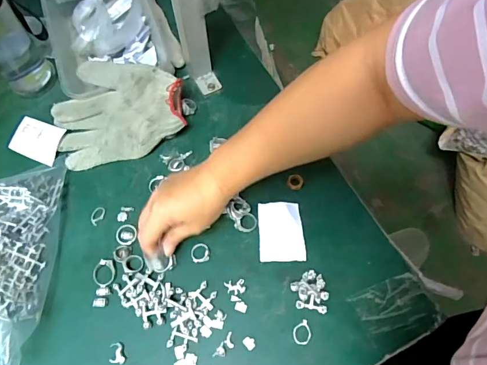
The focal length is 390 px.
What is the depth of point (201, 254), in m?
0.457
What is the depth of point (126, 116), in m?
0.483
